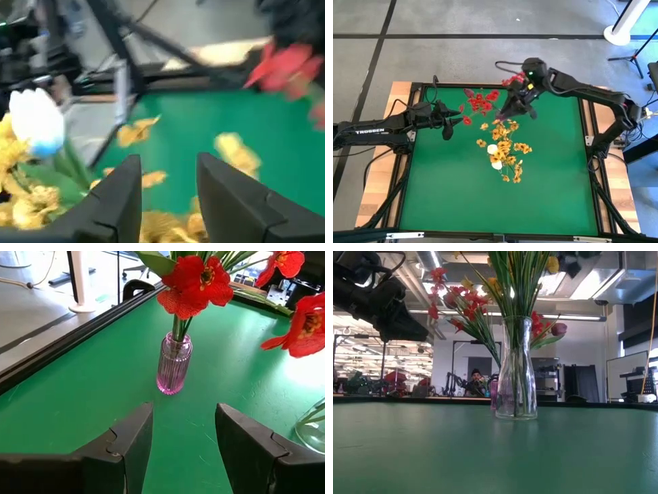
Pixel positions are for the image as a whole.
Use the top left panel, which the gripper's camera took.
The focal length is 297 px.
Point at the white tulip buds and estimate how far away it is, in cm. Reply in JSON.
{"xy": [39, 121], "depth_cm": 19.9}
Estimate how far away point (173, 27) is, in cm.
298.9
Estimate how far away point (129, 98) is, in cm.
76.2
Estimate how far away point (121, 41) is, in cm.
67.8
